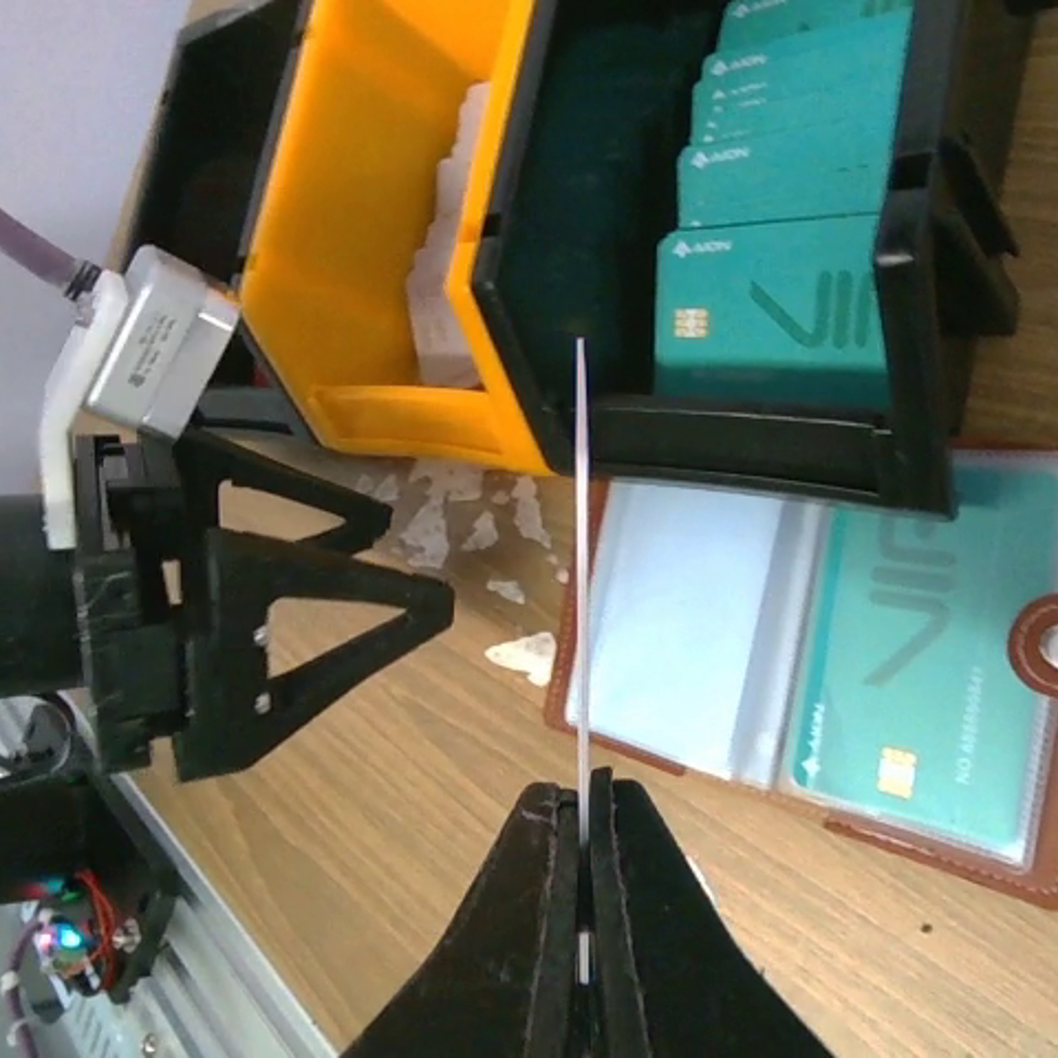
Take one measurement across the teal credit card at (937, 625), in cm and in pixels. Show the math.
Physical span ≈ 9.0 cm
Opposite edges: (904, 824), (966, 459)
Span in the image = √((966 − 904)² + (824 − 459)²) = 370 px
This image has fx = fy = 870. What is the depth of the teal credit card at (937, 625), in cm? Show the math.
Distance from the camera = focal length × physical span ÷ span in the image = 870 × 9.0 ÷ 370 = 21.2 cm
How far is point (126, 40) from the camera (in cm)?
61.5
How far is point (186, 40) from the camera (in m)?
0.383
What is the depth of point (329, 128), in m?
0.316
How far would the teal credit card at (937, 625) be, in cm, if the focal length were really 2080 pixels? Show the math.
Distance from the camera = focal length × physical span ÷ span in the image = 2080 × 9.0 ÷ 370 = 50.6 cm
